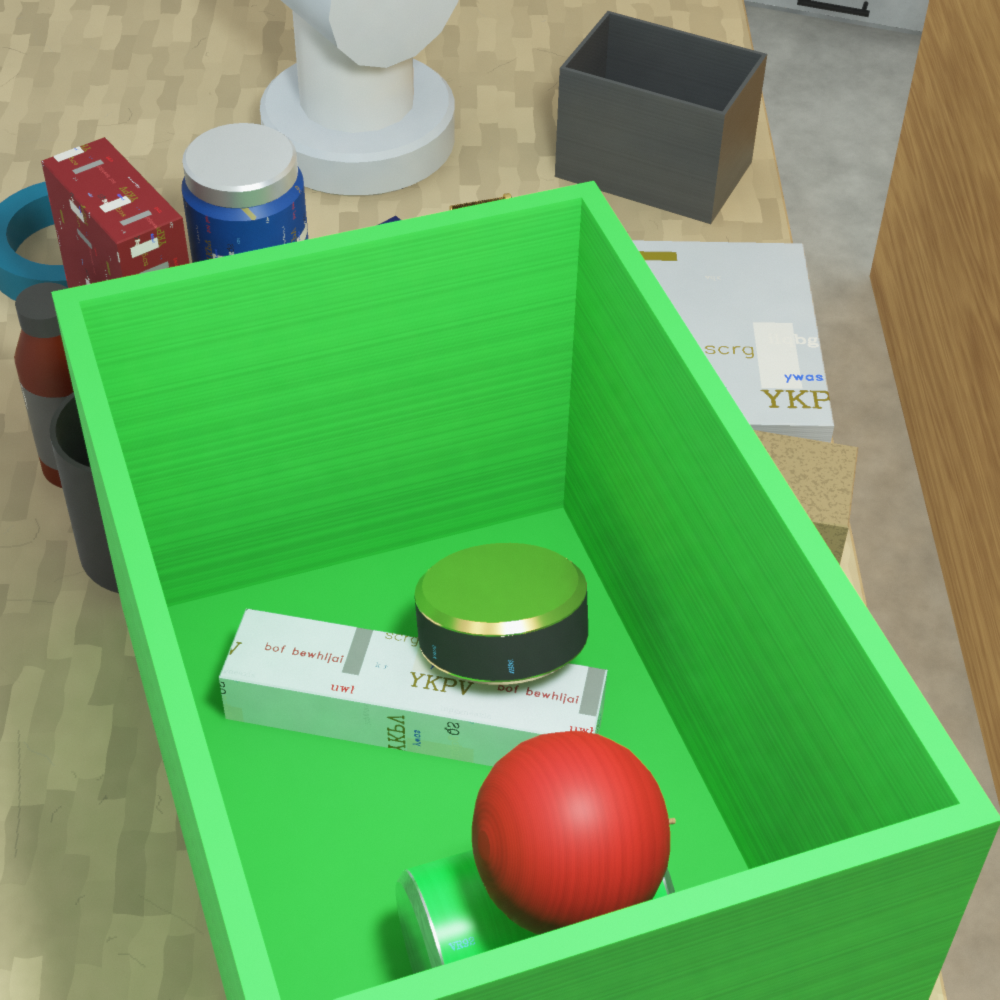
I want the one farther from the camera, the point at <373, 567> or the point at <348, 977>.
the point at <373, 567>

I want the one farther from the camera, the bin at <656, 128> or the can at <502, 613>.
the bin

I want the one farther from the camera, the box at <392, 692> or the point at <631, 219>.
the point at <631, 219>

I want the one farther from the camera, the point at <938, 540> or the point at <106, 171>.
the point at <938, 540>

distance from the can at <502, 613> to the box at <392, 692> (cm)? Round it. Spell it out.
seven centimetres

From the viewpoint of this shot, is the point at <567, 317> under 170 centimetres away? Yes or no?
yes

Can you tell how far the point at <635, 559> is from the camera (cm)? Round it. Spell it out.
eighty-nine centimetres

How far is the point at <348, 977> from the bin at <656, 128> (cm)? Round it. Spell it out.
sixty centimetres

